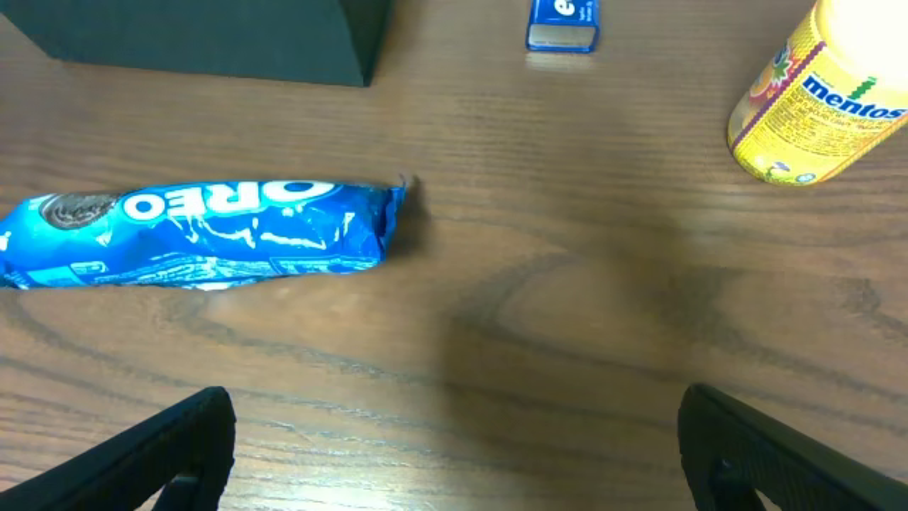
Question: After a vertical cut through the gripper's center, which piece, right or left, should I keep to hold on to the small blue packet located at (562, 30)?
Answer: Right

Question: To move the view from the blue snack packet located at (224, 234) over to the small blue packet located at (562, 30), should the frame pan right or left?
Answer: Right

